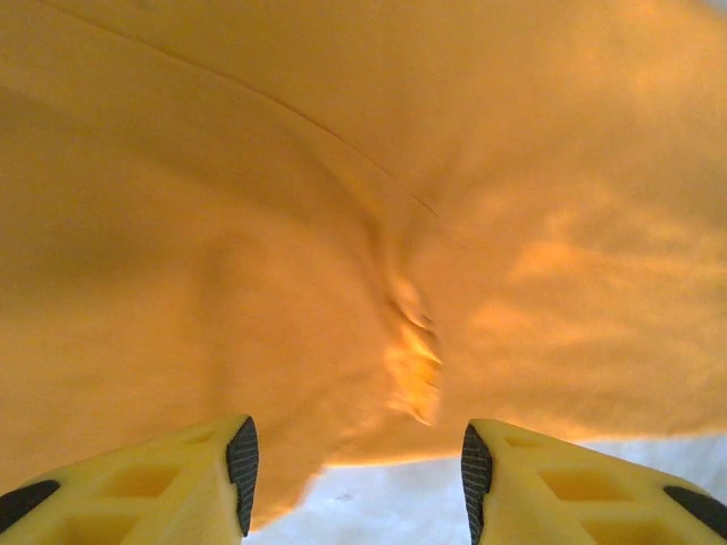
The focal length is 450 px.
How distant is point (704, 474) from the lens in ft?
1.00

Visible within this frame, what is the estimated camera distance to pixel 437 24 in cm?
14.2

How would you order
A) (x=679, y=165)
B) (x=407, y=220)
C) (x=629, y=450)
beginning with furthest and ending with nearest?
1. (x=629, y=450)
2. (x=679, y=165)
3. (x=407, y=220)

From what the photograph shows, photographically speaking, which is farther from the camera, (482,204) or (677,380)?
(677,380)

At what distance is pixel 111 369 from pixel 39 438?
30mm

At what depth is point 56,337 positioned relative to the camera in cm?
11.6

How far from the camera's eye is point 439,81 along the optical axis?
14.7 cm

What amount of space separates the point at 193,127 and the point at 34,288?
2.27 inches

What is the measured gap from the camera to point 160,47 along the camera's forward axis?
108 millimetres

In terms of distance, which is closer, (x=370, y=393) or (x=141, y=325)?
(x=141, y=325)

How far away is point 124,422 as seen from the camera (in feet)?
0.42

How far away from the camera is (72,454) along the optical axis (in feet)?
0.42

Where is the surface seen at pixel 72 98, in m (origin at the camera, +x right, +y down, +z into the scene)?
(-0.068, -0.042, 0.105)

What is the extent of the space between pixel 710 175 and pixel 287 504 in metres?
0.25

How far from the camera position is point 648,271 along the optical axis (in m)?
0.22

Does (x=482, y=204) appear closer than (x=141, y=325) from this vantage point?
No

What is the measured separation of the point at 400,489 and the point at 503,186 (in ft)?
0.44

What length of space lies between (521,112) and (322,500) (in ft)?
0.55

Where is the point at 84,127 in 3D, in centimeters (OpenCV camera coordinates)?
(-6.6, -3.6, 10.8)

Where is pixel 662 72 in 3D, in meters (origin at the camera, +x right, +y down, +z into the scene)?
(0.129, -0.086, 0.186)

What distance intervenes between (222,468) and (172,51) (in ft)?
0.32

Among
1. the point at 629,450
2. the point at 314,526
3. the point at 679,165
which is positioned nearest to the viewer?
the point at 314,526

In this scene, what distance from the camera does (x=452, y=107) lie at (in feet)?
0.50
